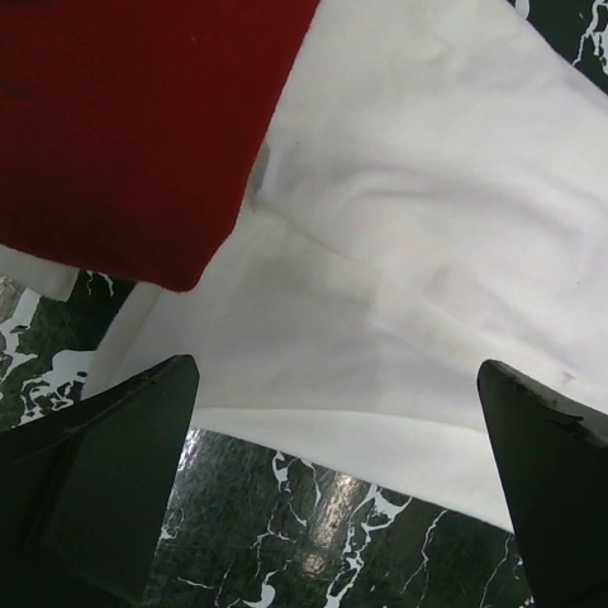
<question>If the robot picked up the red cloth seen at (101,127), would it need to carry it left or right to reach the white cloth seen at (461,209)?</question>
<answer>right</answer>
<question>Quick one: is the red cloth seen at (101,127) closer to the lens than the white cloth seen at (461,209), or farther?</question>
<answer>closer</answer>
